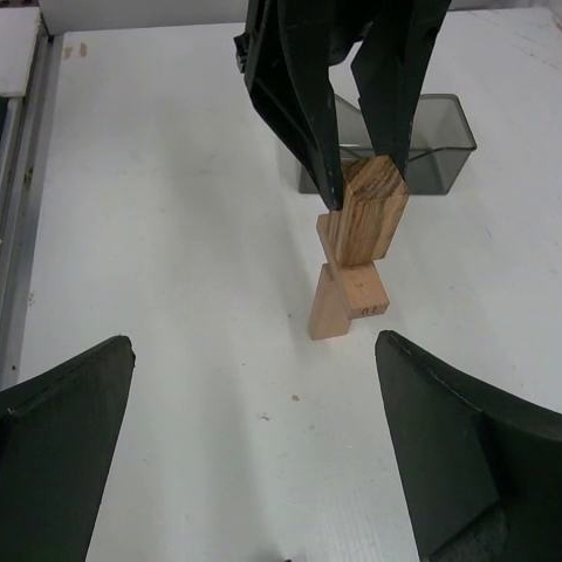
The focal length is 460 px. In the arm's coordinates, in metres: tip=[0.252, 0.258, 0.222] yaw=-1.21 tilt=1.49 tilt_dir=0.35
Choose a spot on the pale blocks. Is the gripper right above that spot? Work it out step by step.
Pale blocks: pixel (344, 303)
Going straight down, the gripper lands at: (243, 482)
Offset right in the image ≈ 0.058 m
Offset up in the image ≈ 0.082 m
Image right, in the arm's axes = (cos(yaw), sin(yaw)) = (cos(-1.21), sin(-1.21)) = (0.353, -0.936)
Image up, in the arm's axes = (-sin(yaw), cos(yaw)) = (0.936, 0.353)
Move = offset right * image right + offset up * image up = 0.058 * (0.353, -0.936) + 0.082 * (0.936, 0.353) = (0.097, -0.025) m
Goal = tip + move = (0.252, 0.258) + (0.097, -0.025) = (0.349, 0.233) m
Length of the move = sqrt(0.097^2 + (-0.025)^2) = 0.100 m
Lined up (within 0.02 m)? 0.100 >= 0.02, so no
